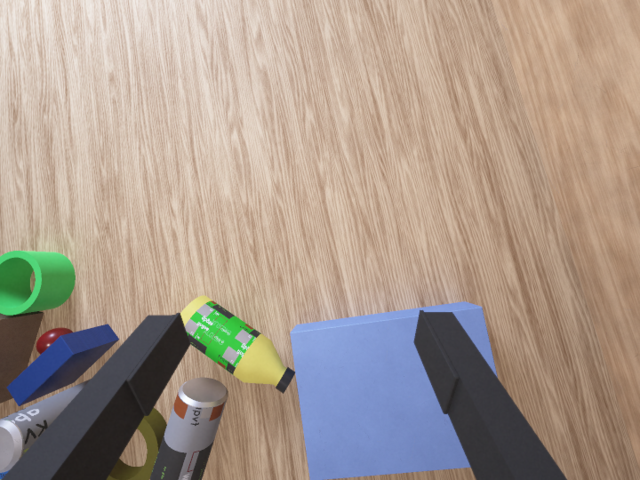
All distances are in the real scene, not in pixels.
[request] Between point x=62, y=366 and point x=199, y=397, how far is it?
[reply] 19.4 cm.
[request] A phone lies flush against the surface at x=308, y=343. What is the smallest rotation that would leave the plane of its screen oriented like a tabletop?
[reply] 0 deg.
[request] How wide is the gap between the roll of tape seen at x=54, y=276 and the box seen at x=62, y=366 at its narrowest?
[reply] 8.1 cm.
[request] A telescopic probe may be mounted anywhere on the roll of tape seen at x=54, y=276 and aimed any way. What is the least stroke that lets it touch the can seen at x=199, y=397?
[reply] 25.8 cm.
